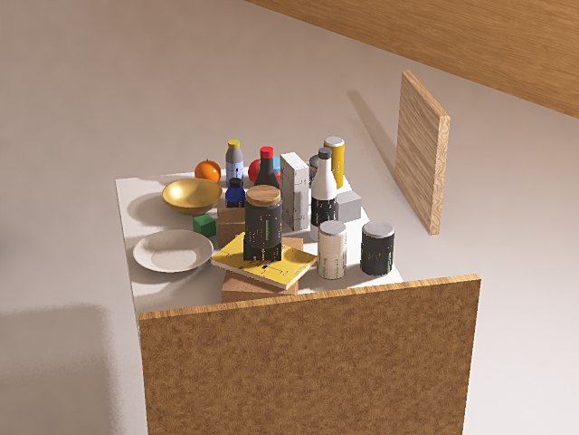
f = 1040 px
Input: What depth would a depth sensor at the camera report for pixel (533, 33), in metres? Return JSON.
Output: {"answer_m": 4.98}
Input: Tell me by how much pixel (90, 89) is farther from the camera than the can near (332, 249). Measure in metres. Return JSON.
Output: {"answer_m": 2.91}
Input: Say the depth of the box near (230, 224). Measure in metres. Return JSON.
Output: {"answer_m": 2.44}
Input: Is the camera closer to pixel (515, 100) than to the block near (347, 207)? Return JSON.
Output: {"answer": false}
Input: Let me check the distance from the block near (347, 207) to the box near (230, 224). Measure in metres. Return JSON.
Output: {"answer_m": 0.31}
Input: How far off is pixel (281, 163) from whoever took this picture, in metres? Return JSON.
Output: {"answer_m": 2.51}
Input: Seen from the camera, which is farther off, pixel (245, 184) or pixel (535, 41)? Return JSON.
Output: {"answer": "pixel (535, 41)"}
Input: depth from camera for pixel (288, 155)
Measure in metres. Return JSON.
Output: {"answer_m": 2.51}
